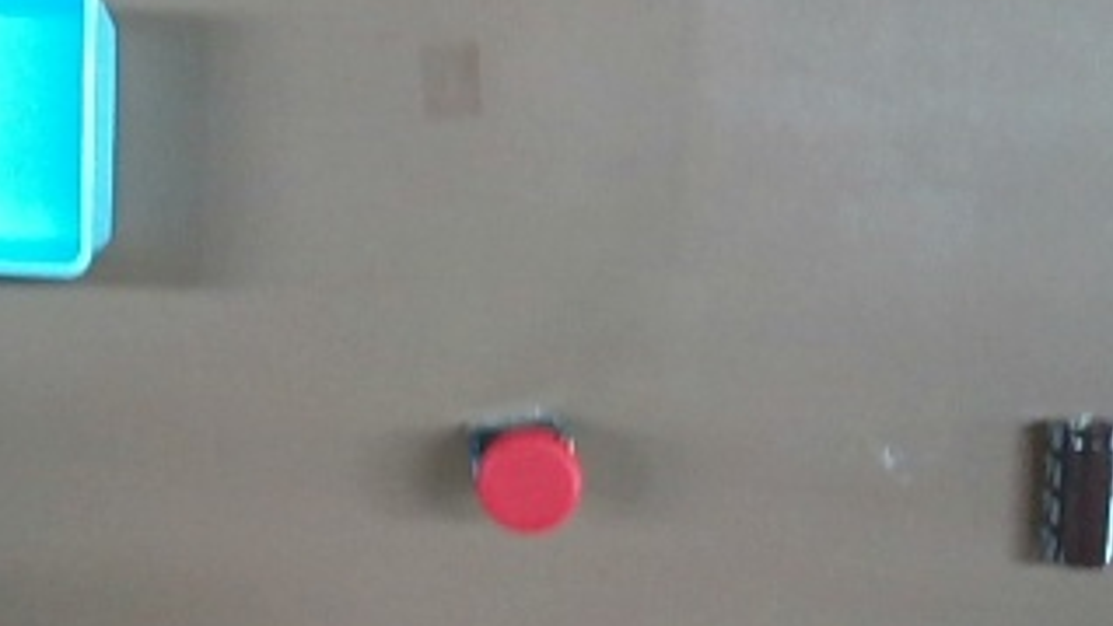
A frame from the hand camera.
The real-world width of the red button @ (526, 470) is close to 3.8 centimetres.
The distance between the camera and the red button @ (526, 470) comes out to 49.5 centimetres.
